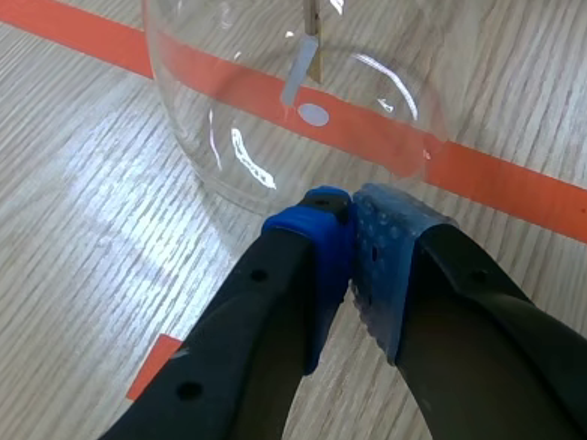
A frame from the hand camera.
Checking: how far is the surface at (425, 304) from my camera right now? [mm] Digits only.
113
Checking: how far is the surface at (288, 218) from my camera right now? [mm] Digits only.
125
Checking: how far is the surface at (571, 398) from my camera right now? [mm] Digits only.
75
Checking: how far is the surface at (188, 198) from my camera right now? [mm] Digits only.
197
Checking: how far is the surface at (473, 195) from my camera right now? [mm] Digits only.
193
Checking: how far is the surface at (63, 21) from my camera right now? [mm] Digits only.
240
